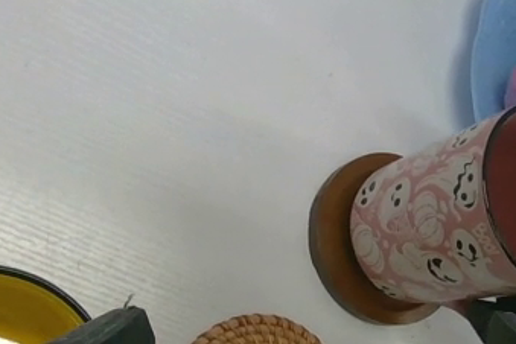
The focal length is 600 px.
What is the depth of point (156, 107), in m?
0.319
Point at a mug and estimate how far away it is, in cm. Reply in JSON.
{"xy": [471, 210], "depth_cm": 25.6}
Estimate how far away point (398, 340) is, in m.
0.376
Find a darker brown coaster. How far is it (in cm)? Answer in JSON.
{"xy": [346, 280], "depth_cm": 35.0}
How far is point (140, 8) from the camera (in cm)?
32.3
